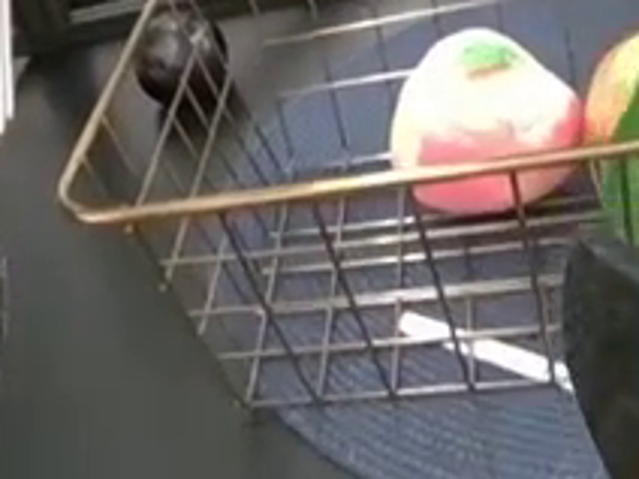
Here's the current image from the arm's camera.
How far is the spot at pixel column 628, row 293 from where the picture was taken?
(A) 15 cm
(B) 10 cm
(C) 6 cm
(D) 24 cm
B

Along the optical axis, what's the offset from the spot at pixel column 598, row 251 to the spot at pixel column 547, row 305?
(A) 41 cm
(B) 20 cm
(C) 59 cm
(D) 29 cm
D

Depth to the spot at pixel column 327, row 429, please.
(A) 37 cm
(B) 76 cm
A

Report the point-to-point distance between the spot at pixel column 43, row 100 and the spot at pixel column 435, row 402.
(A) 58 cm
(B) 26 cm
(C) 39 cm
C

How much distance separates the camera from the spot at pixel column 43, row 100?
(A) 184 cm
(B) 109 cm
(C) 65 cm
C

